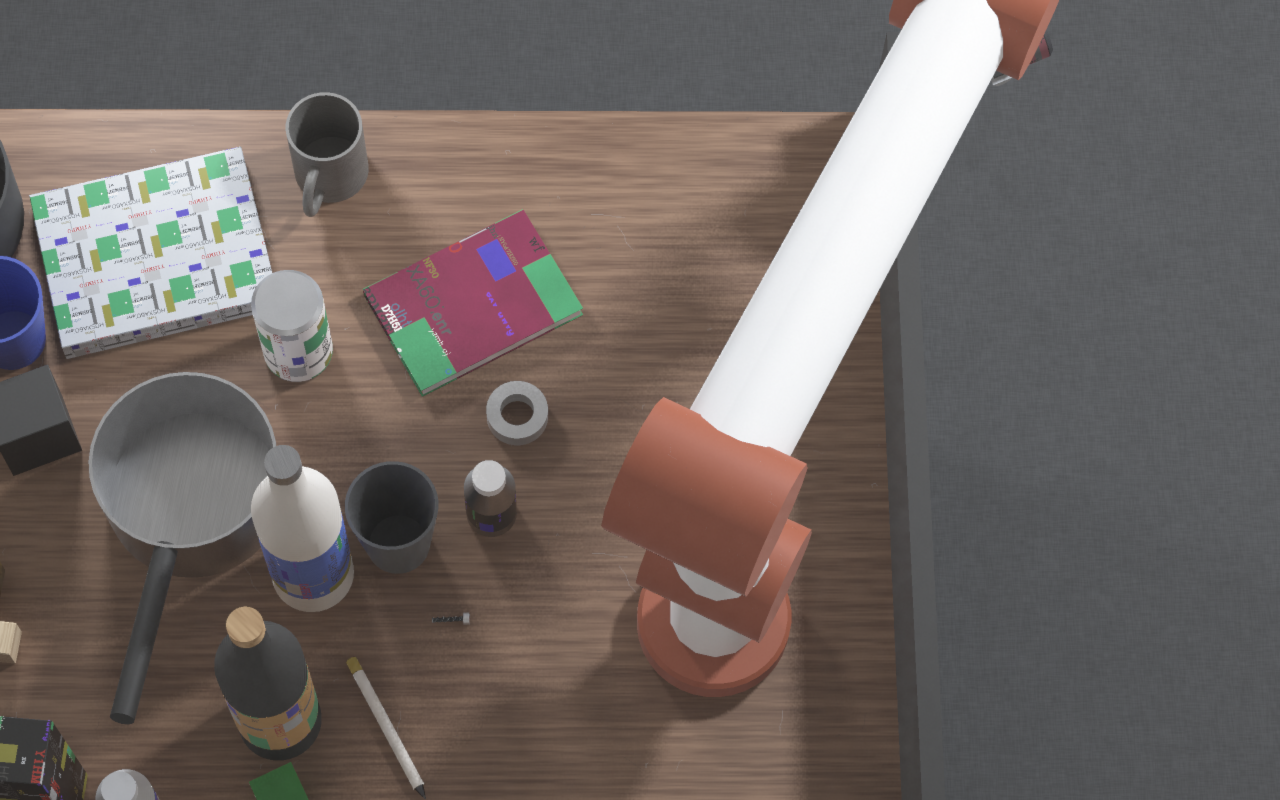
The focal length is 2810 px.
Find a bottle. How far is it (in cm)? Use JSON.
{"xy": [267, 686], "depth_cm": 235.7}
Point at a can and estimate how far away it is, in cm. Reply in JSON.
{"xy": [292, 325], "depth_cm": 256.9}
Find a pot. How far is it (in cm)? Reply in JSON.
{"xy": [177, 492], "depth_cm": 263.3}
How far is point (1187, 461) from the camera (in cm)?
357.9
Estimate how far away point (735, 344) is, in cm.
209.8
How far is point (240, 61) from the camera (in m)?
3.75
